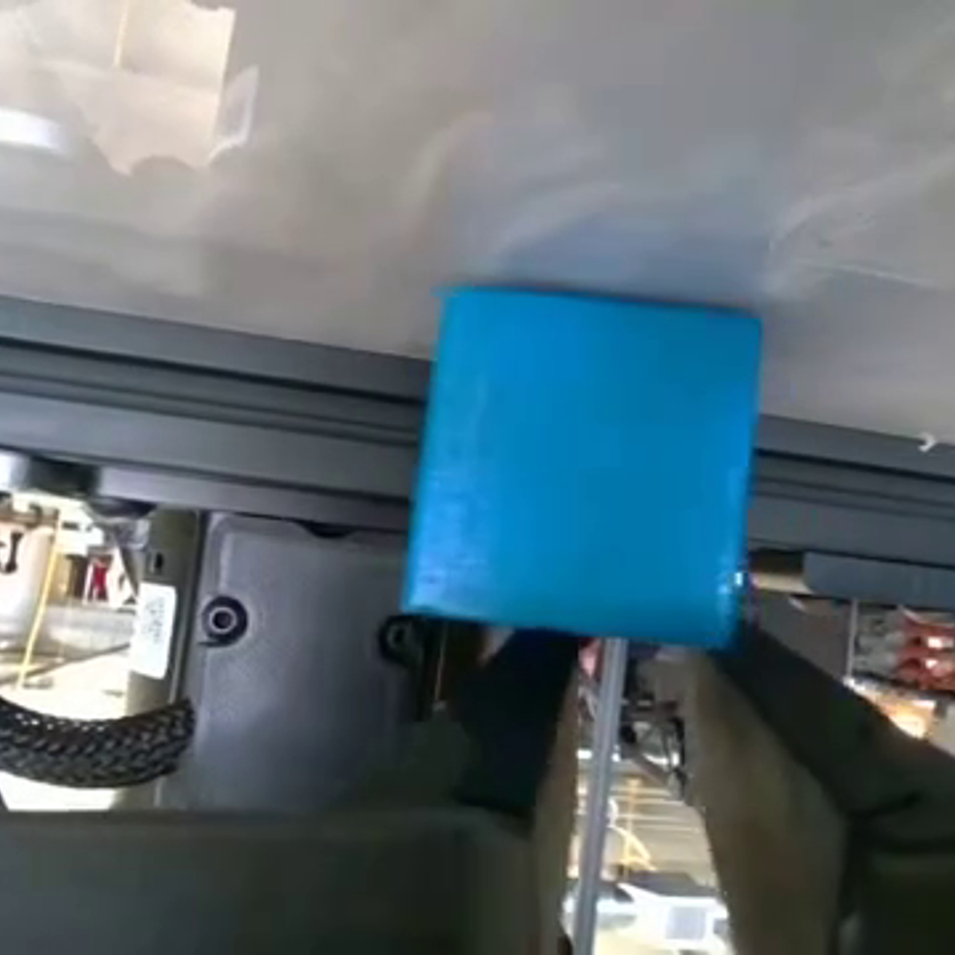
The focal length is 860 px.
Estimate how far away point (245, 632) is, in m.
0.118
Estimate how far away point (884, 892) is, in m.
0.053
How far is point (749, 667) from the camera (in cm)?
8.3
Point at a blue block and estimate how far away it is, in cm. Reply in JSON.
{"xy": [584, 465], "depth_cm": 8.3}
